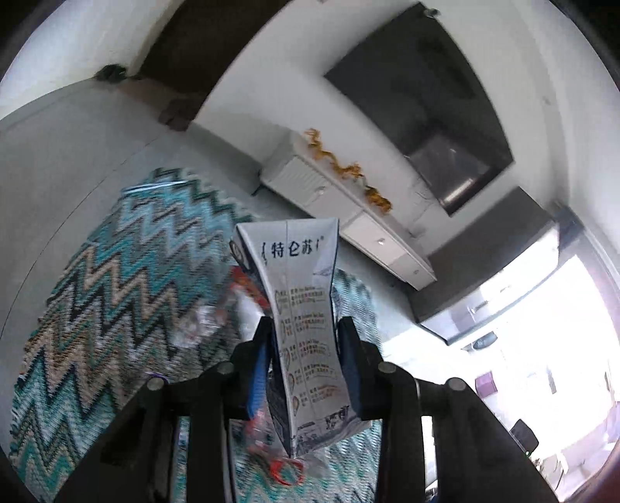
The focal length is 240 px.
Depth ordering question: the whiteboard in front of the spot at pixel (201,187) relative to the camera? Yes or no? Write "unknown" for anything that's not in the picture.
unknown

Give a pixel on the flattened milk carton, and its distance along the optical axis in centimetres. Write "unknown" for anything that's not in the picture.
(300,310), 10.4 cm

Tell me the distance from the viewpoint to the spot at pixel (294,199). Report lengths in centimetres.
143.8

